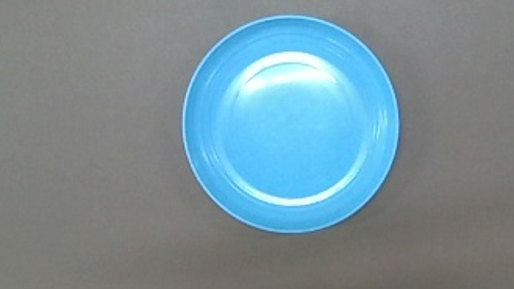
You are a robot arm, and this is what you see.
the blue plate at (x=292, y=105) width across	7.8 inches.
